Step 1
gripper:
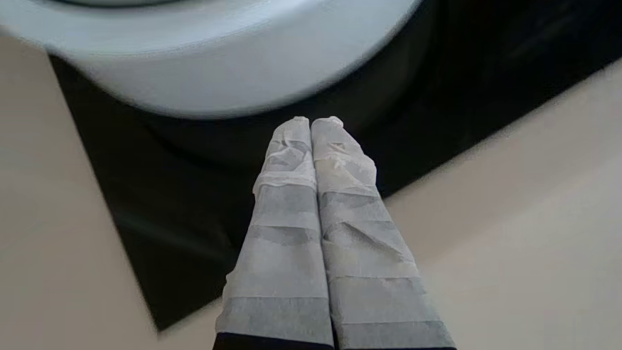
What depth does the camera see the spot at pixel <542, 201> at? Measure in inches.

The spot at pixel <542, 201> sits about 11.3 inches away.

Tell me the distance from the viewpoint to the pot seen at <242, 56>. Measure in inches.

About 9.5 inches.

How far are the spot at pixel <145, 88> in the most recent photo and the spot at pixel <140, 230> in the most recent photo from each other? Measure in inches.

Looks like 4.0 inches.

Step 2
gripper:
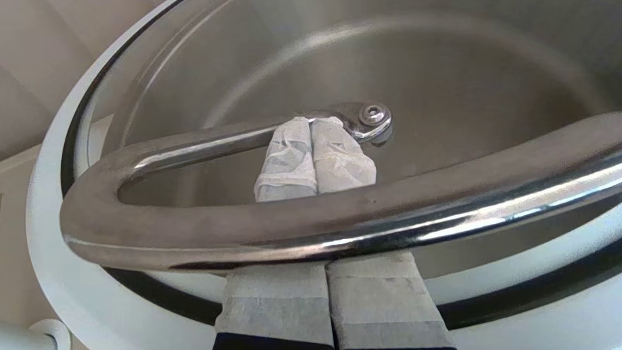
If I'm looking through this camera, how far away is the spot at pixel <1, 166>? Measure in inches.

It's roughly 18.6 inches from the lens.

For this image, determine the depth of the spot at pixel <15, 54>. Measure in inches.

It's about 16.1 inches away.

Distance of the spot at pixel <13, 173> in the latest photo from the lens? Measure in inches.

I'd say 18.4 inches.

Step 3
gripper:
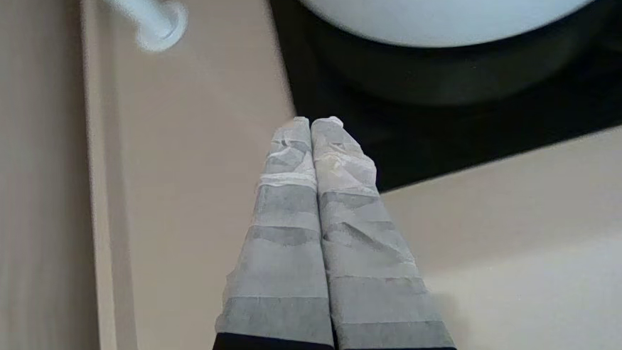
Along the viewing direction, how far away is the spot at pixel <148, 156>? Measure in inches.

Around 16.3 inches.

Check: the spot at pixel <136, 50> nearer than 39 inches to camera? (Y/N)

Y

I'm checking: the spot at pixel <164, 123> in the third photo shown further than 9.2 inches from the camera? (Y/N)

Y

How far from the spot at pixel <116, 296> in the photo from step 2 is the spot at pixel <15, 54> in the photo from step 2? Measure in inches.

Best guess: 14.7 inches.

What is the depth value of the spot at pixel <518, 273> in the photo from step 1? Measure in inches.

Maybe 11.0 inches.

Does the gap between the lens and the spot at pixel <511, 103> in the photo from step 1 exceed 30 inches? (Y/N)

N

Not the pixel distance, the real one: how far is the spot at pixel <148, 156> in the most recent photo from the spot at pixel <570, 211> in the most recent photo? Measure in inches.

Just about 13.3 inches.

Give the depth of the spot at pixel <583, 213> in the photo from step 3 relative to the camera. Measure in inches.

Approximately 12.6 inches.

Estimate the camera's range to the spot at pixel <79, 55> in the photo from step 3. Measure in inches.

That's 18.8 inches.

